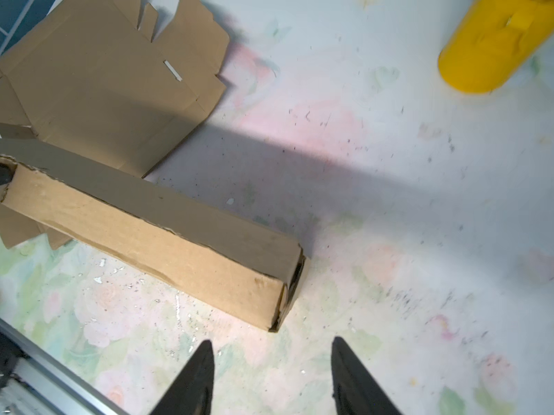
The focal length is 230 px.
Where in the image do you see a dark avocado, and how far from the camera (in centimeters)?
No dark avocado in view
At which pixel can you see the box, and how far away, in centimeters?
<164, 244>, 16.9 cm
